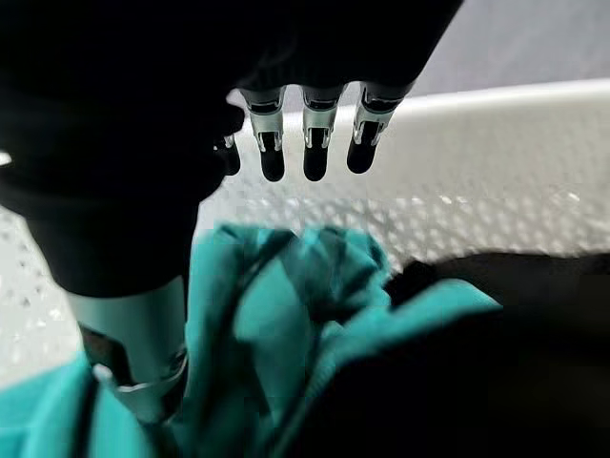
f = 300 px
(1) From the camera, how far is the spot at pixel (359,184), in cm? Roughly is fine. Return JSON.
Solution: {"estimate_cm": 21}
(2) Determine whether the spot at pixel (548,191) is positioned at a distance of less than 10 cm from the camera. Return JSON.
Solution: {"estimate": false}
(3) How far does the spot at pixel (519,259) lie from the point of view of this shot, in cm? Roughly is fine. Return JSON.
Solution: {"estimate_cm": 13}
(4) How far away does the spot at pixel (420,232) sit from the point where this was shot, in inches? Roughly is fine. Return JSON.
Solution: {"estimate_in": 8}
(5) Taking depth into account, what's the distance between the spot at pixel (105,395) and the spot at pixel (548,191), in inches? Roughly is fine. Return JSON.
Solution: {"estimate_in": 10}
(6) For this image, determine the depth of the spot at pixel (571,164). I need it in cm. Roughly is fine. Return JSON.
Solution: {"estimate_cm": 18}
